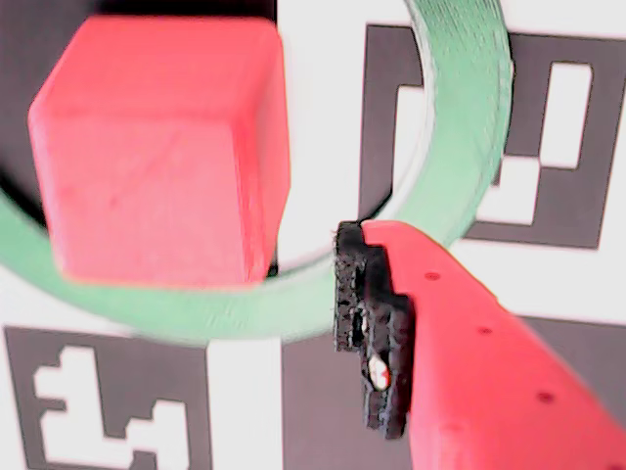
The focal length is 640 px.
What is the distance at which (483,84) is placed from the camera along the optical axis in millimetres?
84

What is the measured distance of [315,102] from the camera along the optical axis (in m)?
0.089

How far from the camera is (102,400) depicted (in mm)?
118

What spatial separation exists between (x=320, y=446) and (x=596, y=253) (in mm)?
59

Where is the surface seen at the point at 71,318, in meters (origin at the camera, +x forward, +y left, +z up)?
(0.110, 0.046, -0.015)

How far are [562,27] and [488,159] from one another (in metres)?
0.020

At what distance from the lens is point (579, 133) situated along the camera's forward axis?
0.282ft

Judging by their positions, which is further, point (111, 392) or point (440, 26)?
point (111, 392)

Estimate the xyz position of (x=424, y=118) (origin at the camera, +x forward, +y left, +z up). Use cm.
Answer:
(8.7, -1.2, 1.5)

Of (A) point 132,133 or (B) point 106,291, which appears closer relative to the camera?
(A) point 132,133

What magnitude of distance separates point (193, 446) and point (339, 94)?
2.88 inches

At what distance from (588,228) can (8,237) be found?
0.092 meters

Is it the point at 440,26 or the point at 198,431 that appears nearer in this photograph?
the point at 440,26

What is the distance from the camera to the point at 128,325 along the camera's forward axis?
10.8 cm

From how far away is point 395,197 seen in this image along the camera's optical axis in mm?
93

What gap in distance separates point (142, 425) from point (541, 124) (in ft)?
0.292

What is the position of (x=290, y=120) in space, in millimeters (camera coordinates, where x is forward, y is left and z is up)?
(90, 6, 16)

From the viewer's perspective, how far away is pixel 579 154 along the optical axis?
0.087m

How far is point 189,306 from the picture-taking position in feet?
0.342

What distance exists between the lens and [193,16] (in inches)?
3.34
